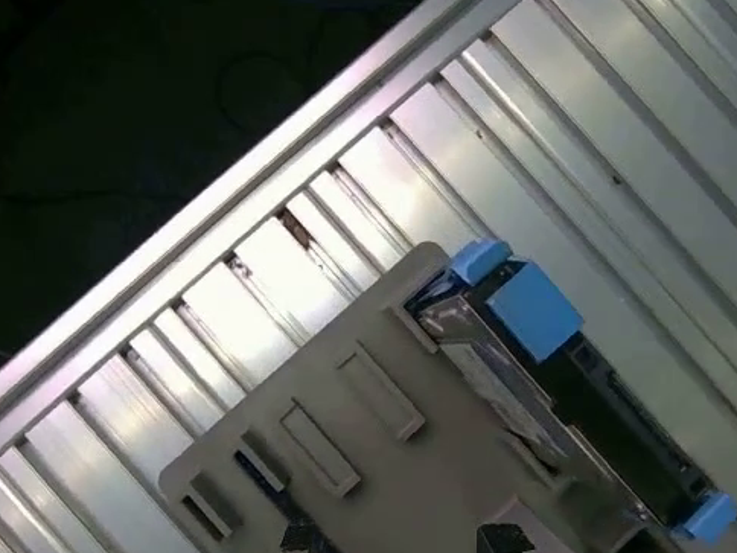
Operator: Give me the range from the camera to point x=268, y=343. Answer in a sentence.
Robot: The camera is separated from point x=268, y=343 by 0.346 metres.
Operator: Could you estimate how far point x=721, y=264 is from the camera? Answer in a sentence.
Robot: The distance from the camera to point x=721, y=264 is 0.357 metres.
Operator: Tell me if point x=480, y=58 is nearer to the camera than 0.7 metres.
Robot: Yes.
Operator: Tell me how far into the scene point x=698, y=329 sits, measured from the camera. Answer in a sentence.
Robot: Point x=698, y=329 sits 0.354 metres from the camera.
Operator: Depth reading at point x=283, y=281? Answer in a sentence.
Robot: Seen from the camera, point x=283, y=281 lies at a depth of 0.350 metres.
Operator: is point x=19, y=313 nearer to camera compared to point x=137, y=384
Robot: No.
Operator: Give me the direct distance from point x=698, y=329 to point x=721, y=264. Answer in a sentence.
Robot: Going straight from point x=698, y=329 to point x=721, y=264 covers 0.041 metres.
